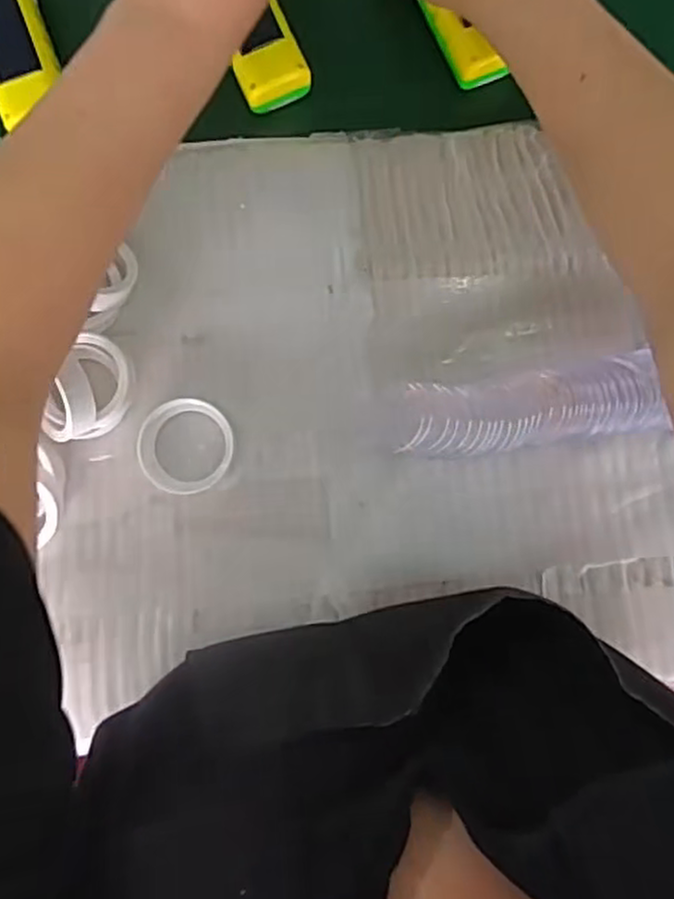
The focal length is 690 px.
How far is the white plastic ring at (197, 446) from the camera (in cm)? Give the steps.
Edges: (135, 447), (236, 447)
Real size: about 5.9 cm
Size in pixels = 236 - 135 = 101 px
Depth = focal length * real size / size in pixels = 690 * 5.9 / 101 = 40.3 cm
